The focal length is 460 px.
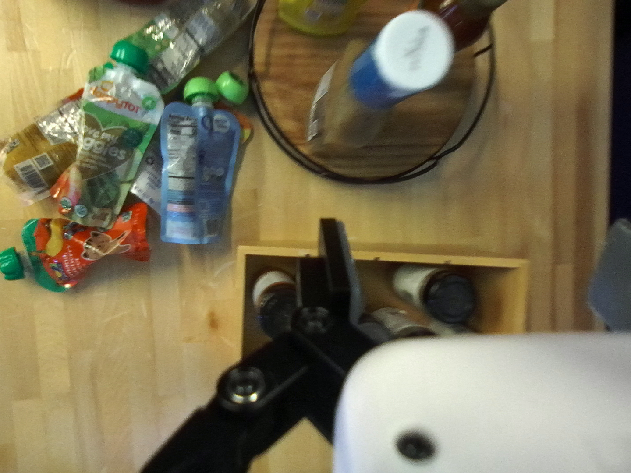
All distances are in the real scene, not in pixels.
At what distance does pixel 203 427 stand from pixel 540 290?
0.537m

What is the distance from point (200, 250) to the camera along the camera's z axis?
46.6 cm

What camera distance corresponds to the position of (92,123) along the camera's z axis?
38.3 cm

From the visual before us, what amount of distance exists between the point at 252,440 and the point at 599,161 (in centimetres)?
57.9

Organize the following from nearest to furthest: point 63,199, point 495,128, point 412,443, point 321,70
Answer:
1. point 412,443
2. point 63,199
3. point 321,70
4. point 495,128

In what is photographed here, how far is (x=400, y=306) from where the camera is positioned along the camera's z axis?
48.8 centimetres

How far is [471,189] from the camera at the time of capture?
52.0 centimetres

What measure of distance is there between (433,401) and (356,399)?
0.013 m

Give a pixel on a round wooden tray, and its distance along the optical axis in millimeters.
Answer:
[285, 79], 440 millimeters

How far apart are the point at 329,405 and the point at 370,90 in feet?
0.684

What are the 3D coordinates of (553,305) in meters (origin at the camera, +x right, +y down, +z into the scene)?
(0.276, 0.080, 0.556)

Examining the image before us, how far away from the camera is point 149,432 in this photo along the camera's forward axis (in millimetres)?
474

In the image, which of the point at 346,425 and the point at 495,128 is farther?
the point at 495,128

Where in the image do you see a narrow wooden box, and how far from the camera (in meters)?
(436,259), 0.417 meters

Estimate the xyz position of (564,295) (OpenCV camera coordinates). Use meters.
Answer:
(0.289, 0.068, 0.558)

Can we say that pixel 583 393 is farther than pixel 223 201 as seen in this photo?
No

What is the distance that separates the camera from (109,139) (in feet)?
1.263

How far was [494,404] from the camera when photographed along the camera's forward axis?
7.8cm

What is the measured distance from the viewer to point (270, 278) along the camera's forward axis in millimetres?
421
